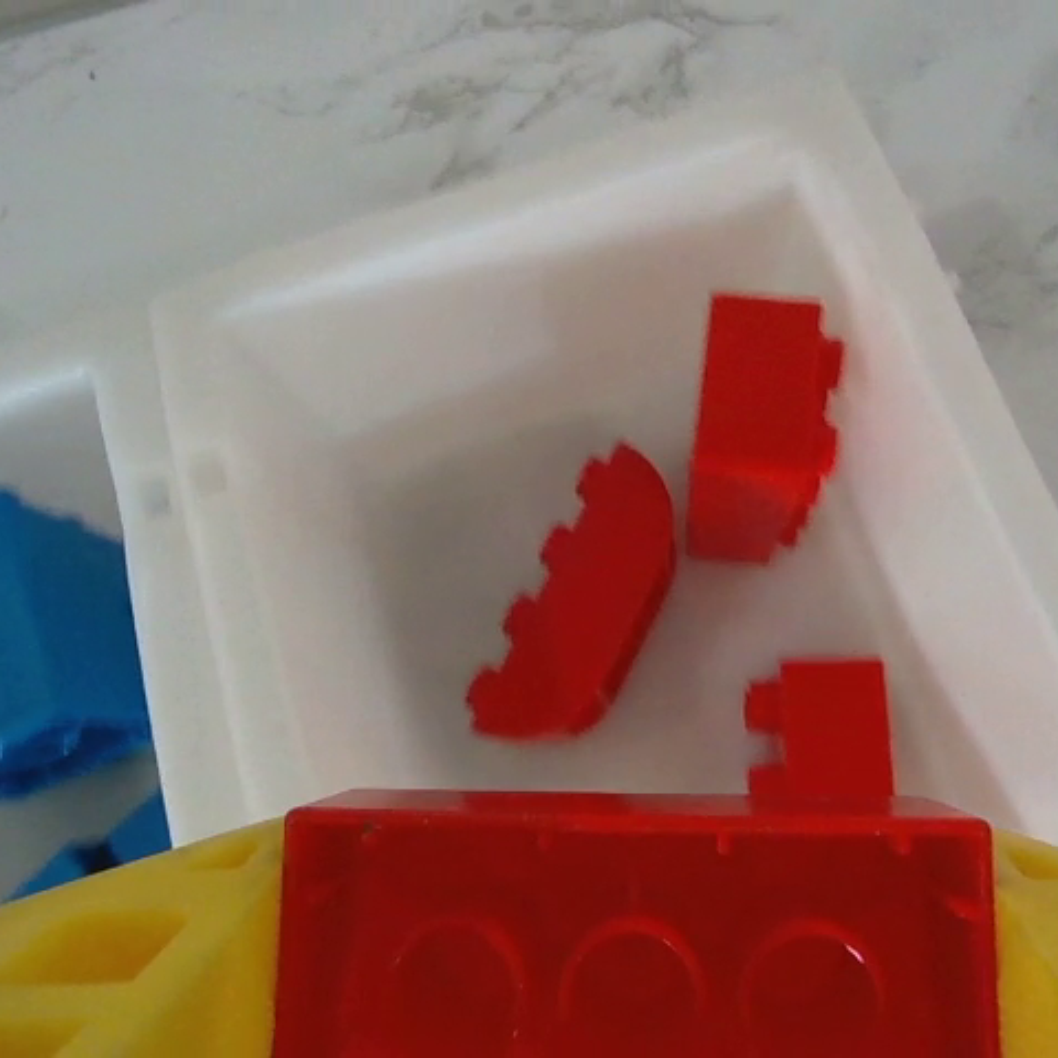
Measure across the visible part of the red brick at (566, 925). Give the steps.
Real size ≈ 6.0 cm
Edges: (281, 925), (992, 925)
Size in the image = 992 - 281 = 711 px
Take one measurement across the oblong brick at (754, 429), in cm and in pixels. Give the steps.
Real size ≈ 2.4 cm
Edges: (698, 424), (839, 437)
Size in the image = √((839 - 698)² + (437 - 424)²) = 142 px
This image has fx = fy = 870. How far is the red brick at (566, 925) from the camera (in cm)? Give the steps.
Distance from the camera = focal length · real size / size in the image = 870 · 6.0 / 711 = 7.3 cm
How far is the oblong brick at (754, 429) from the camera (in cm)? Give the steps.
Distance from the camera = focal length · real size / size in the image = 870 · 2.4 / 142 = 14.7 cm
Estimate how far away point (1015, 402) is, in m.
0.206
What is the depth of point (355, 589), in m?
0.168
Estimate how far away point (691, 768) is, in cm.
18.8
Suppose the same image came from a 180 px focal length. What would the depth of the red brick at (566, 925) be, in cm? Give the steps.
Distance from the camera = focal length · real size / size in the image = 180 · 6.0 / 711 = 1.5 cm
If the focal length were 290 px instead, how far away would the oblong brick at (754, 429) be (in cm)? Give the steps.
Distance from the camera = focal length · real size / size in the image = 290 · 2.4 / 142 = 4.9 cm
